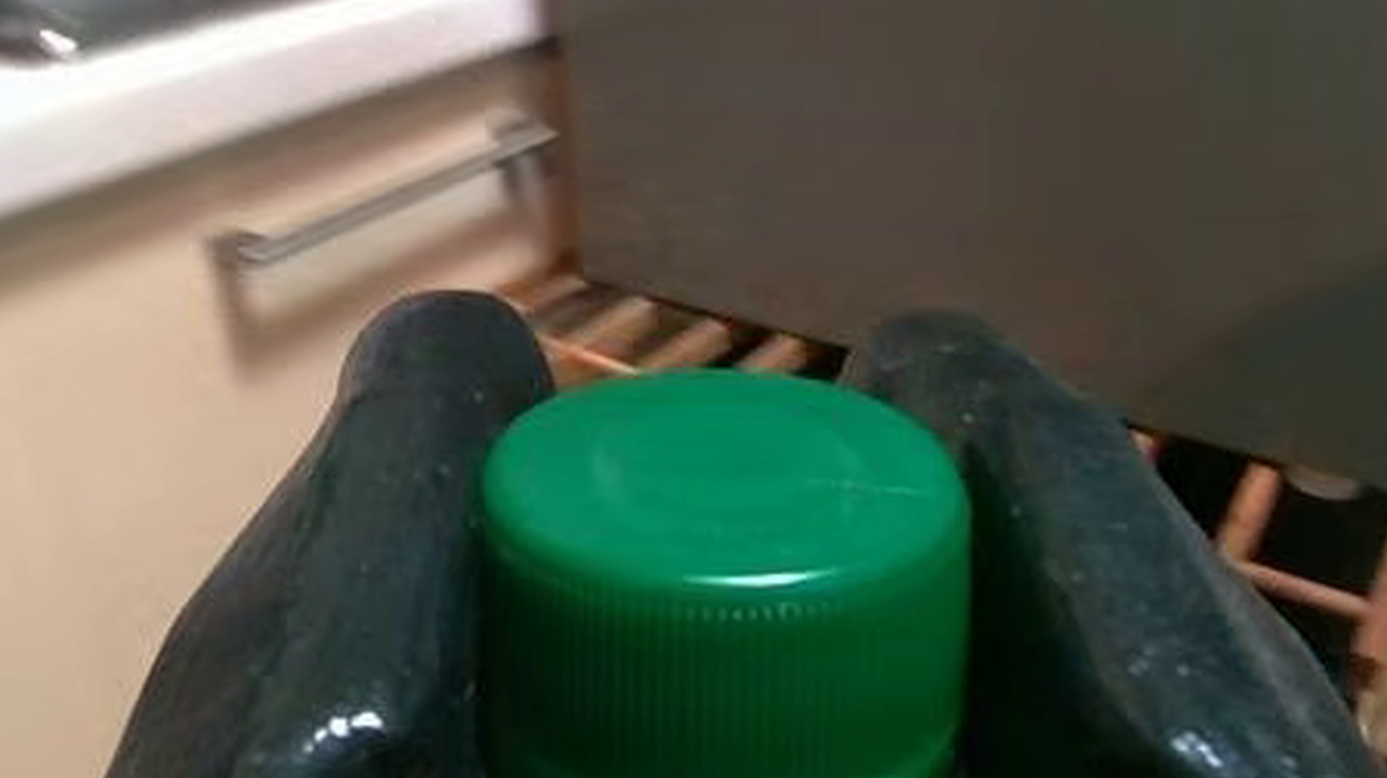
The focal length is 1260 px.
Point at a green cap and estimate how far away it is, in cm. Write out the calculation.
Position in the image: (724, 643)
Edge pixels: (481, 649), (966, 662)
Apparent size = sqrt((966 - 481)**2 + (662 - 649)**2) = 485 px
Real size ~ 2.5 cm
Depth = focal length * real size / apparent size = 1260 * 2.5 / 485 = 6.5 cm
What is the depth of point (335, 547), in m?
0.06
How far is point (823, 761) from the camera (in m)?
0.06
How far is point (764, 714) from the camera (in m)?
0.06
